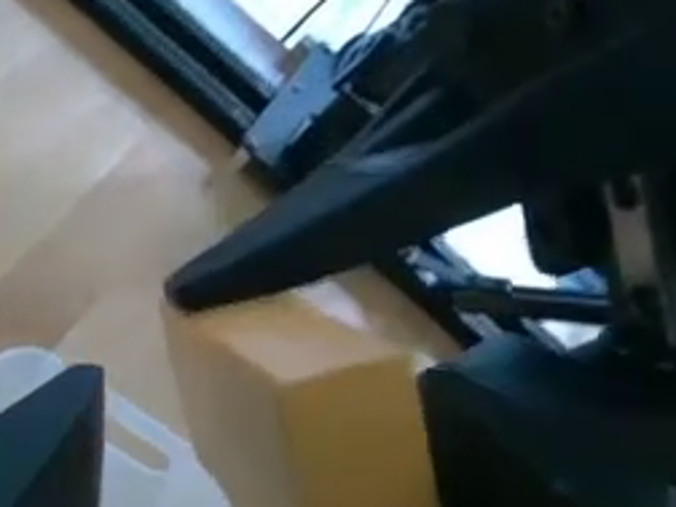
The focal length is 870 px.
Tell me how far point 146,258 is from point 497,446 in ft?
1.60

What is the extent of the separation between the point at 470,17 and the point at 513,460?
10.6cm

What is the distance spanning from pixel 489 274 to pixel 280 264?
0.61 metres

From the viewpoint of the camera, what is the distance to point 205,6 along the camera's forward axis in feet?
2.42

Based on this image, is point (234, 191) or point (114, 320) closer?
point (114, 320)

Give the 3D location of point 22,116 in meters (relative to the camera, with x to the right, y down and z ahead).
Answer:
(-0.208, -0.091, 0.548)

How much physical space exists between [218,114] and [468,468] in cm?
61.1

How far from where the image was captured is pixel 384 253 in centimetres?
13.9

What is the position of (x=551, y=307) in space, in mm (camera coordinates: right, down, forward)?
(157, 41, 700)

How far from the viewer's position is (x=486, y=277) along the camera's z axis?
72.8 cm

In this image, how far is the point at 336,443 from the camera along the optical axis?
9.5 centimetres

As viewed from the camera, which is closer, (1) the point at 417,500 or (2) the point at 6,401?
(1) the point at 417,500

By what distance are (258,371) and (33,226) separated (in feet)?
1.44

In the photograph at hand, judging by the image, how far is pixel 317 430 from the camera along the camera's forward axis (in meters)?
0.10

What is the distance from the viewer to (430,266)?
725 mm

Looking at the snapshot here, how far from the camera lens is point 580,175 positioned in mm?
144

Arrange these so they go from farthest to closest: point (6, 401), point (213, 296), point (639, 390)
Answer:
point (6, 401)
point (639, 390)
point (213, 296)

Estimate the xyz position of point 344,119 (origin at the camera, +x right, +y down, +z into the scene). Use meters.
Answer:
(0.002, -0.099, 0.654)

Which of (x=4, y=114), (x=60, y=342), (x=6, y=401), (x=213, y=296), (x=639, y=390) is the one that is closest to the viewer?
(x=213, y=296)

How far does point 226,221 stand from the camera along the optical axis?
0.63 metres

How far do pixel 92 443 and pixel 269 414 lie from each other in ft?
0.07

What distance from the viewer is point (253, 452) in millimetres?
108

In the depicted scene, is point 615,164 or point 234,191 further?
point 234,191
